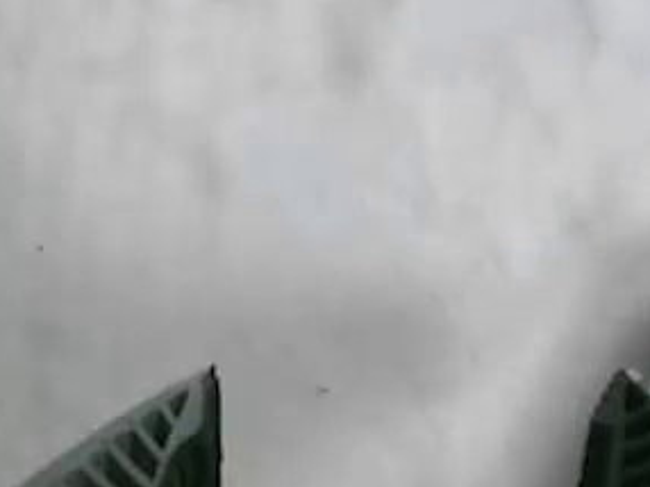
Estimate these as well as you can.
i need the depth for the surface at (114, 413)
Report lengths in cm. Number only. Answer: 16
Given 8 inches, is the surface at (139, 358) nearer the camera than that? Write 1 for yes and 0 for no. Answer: 1
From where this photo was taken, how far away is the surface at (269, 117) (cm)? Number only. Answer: 16
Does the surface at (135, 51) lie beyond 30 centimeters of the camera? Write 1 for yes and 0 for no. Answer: 0
